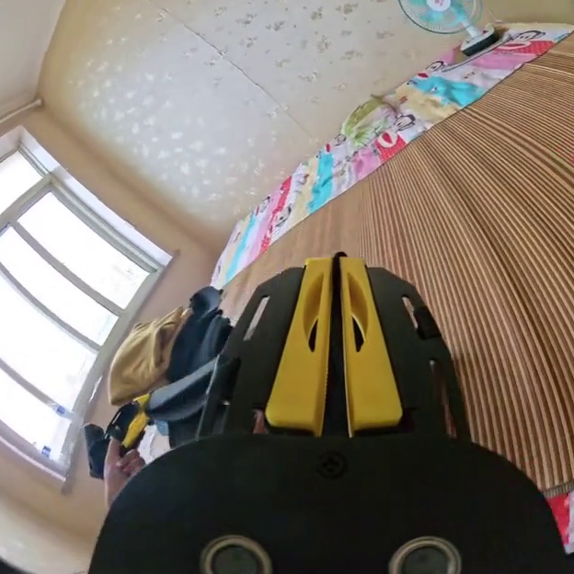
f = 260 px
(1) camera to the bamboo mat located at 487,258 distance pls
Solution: Roughly 340 mm
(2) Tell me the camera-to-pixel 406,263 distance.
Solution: Roughly 500 mm
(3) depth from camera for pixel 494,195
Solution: Roughly 382 mm
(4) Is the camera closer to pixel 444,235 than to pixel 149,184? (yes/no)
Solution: Yes
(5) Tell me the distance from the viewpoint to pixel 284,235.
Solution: Roughly 1236 mm
